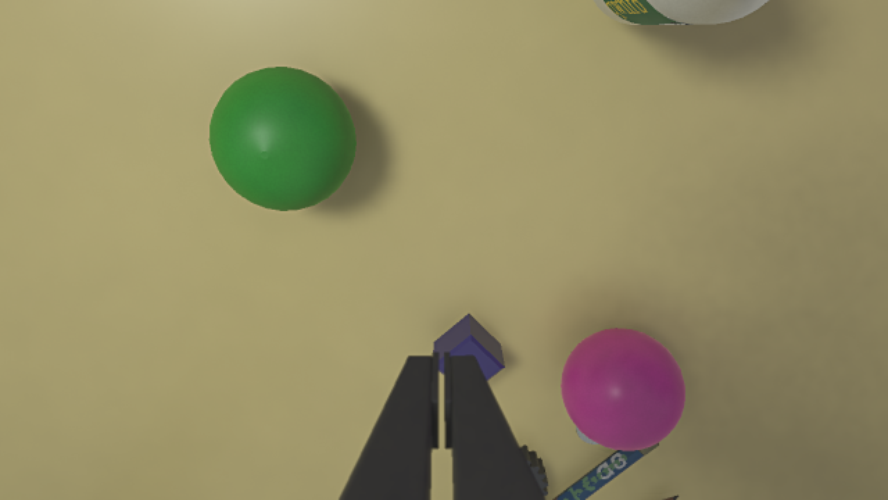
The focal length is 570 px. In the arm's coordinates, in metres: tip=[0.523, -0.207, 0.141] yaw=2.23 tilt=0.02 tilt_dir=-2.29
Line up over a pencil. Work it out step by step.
Pencil: pixel (602, 474)
Going straight down, the gripper lands at: (442, 179)
Offset right in the image ≈ 0.088 m
Offset up in the image ≈ -0.166 m
Image right, in the arm's axes = (cos(yaw), sin(yaw)) = (cos(2.23), sin(2.23)) = (-0.612, 0.790)
Image up, in the arm's axes = (-sin(yaw), cos(yaw)) = (-0.790, -0.612)
Move = offset right · image right + offset up · image up = 0.088 · (-0.612, 0.790) + (-0.166) · (-0.790, -0.612) = (0.077, 0.171) m
Target = tip + move = (0.523, -0.207) + (0.077, 0.171) = (0.600, -0.036) m
Distance to move = √(0.077² + 0.171²) = 0.188 m
Already lined up (within 0.02 m)? 0.188 ≥ 0.02, so no
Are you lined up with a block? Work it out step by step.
Block: pixel (471, 343)
Going straight down, the gripper lands at: (442, 179)
Offset right in the image ≈ 0.013 m
Offset up in the image ≈ -0.073 m
Image right, in the arm's axes = (cos(yaw), sin(yaw)) = (cos(2.23), sin(2.23)) = (-0.612, 0.790)
Image up, in the arm's axes = (-sin(yaw), cos(yaw)) = (-0.790, -0.612)
Move = offset right · image right + offset up · image up = 0.013 · (-0.612, 0.790) + (-0.073) · (-0.790, -0.612) = (0.050, 0.055) m
Target = tip + move = (0.523, -0.207) + (0.050, 0.055) = (0.573, -0.152) m
Distance to move = √(0.050² + 0.055²) = 0.074 m
Lined up (within 0.02 m)? 0.074 ≥ 0.02, so no
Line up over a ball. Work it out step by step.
Ball: pixel (282, 138)
Going straight down, the gripper lands at: (442, 179)
Offset right in the image ≈ -0.057 m
Offset up in the image ≈ 0.029 m
Image right, in the arm's axes = (cos(yaw), sin(yaw)) = (cos(2.23), sin(2.23)) = (-0.612, 0.790)
Image up, in the arm's axes = (-sin(yaw), cos(yaw)) = (-0.790, -0.612)
Move = offset right · image right + offset up · image up = -0.057 · (-0.612, 0.790) + 0.029 · (-0.790, -0.612) = (0.012, -0.063) m
Target = tip + move = (0.523, -0.207) + (0.012, -0.063) = (0.535, -0.270) m
Distance to move = √(0.012² + (-0.063)²) = 0.064 m
Already lined up (within 0.02 m)? 0.064 ≥ 0.02, so no
